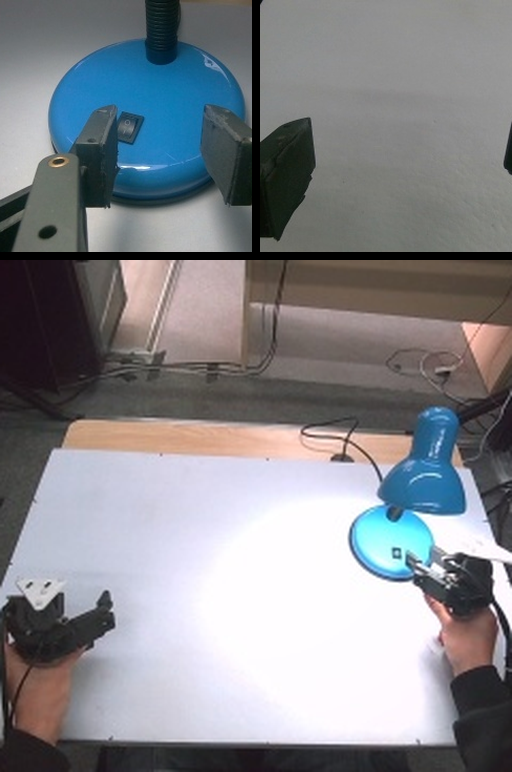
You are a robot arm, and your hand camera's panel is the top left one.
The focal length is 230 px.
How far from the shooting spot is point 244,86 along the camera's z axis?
0.187 metres

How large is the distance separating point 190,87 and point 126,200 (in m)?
0.087

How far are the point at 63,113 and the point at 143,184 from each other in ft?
0.233

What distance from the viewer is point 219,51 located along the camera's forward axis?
8.51 inches

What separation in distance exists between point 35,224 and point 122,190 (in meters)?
0.084

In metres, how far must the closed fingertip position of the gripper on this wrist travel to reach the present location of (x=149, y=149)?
0.023

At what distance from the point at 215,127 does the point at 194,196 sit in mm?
68

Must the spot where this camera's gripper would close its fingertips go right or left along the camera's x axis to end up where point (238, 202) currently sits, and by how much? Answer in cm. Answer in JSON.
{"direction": "right", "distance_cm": 2.2}

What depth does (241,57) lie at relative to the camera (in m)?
0.209

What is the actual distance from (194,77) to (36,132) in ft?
0.417

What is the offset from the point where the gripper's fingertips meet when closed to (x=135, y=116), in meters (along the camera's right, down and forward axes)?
(-0.011, -0.012, 0.034)

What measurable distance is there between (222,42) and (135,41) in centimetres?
9.5

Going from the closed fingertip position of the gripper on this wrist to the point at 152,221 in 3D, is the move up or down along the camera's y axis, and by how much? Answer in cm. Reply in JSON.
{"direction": "down", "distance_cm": 4.9}

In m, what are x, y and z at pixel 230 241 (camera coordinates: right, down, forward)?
(0.058, 0.064, 0.121)

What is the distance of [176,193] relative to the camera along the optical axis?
0.431ft

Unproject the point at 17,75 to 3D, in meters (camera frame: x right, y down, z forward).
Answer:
(-0.103, -0.049, 0.225)

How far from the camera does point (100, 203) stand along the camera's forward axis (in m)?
0.082

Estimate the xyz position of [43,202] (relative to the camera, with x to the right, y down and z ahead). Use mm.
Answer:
(-20, 19, 58)

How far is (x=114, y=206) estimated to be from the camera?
0.459ft

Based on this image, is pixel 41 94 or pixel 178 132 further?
pixel 41 94

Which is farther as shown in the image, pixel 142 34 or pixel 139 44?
pixel 142 34

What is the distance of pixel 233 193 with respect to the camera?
0.075 metres

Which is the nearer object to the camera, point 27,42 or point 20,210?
point 20,210

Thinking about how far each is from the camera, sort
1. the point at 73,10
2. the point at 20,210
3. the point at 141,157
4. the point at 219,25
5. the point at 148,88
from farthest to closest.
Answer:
the point at 73,10, the point at 219,25, the point at 148,88, the point at 141,157, the point at 20,210

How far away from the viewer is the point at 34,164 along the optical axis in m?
0.164

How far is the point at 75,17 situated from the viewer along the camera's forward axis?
282mm

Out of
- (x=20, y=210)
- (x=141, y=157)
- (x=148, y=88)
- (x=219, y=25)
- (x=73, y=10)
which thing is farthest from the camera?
(x=73, y=10)
